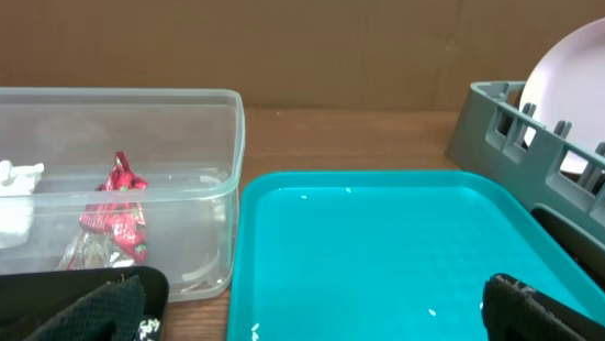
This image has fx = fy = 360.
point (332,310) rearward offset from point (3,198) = 61 mm
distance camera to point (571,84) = 418 mm
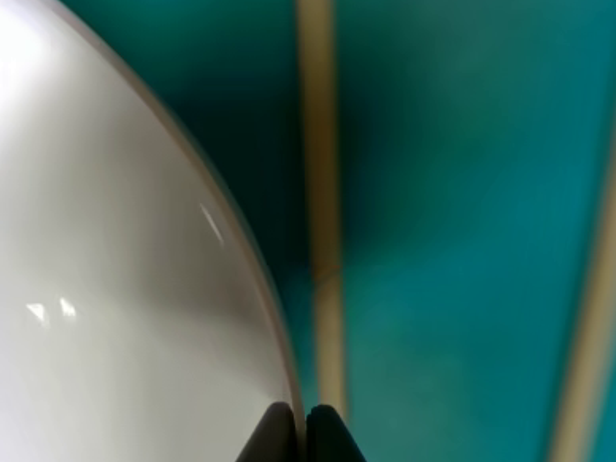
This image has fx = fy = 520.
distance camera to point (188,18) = 102 mm
